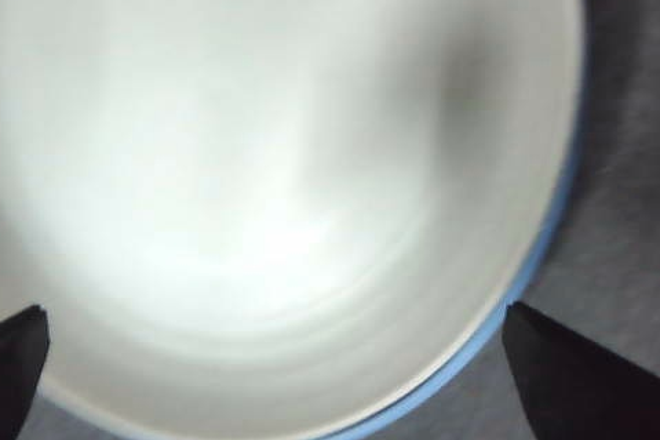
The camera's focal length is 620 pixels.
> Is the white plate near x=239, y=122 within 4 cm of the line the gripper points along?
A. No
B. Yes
B
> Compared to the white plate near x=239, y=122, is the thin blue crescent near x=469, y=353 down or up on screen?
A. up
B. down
B
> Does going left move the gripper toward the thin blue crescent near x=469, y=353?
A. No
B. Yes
A
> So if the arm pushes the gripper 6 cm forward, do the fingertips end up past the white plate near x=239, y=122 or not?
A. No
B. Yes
A
